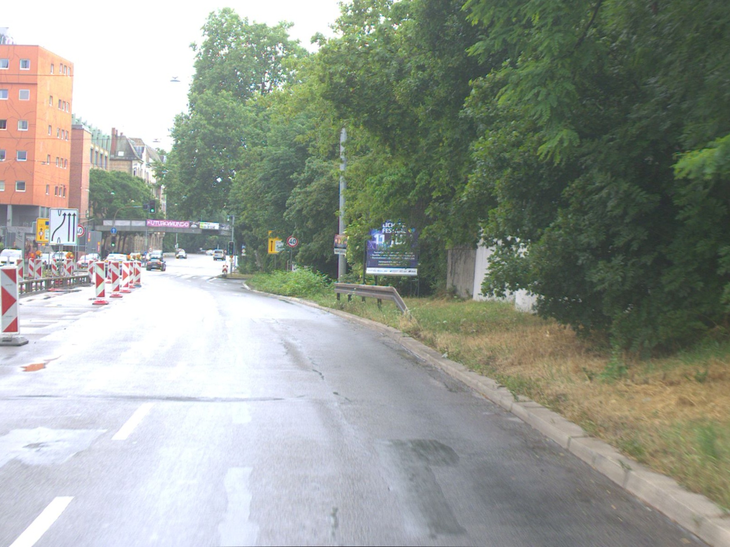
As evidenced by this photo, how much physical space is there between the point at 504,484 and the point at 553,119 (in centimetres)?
796

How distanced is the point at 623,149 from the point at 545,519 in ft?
29.6

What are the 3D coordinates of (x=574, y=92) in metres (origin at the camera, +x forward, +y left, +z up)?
(17.49, -2.34, 2.01)

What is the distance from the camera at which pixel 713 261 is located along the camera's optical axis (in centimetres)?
1772

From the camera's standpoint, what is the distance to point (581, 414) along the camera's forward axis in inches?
538

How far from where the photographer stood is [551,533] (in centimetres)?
869

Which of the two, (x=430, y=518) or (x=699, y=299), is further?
(x=699, y=299)

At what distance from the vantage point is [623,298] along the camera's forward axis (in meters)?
18.9

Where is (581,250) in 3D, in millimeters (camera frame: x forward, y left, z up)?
(18904, -2605, 269)

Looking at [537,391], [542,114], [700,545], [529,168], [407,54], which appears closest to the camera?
[700,545]

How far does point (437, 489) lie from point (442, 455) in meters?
1.78

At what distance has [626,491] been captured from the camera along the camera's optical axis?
33.5ft

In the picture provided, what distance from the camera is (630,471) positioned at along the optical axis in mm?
10603

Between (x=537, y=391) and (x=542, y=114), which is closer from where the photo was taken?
(x=537, y=391)

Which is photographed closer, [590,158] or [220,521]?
[220,521]

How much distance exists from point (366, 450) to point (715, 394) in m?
3.47

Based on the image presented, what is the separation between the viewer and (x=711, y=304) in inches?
730

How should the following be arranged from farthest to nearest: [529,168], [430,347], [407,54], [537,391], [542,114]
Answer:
1. [407,54]
2. [430,347]
3. [529,168]
4. [542,114]
5. [537,391]

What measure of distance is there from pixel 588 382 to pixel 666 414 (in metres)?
3.48

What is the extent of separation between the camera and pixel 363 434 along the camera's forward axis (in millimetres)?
13114

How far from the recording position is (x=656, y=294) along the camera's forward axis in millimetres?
19657

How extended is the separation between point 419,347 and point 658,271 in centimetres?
831

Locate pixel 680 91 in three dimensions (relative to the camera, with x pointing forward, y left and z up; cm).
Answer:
(1820, -365, 209)
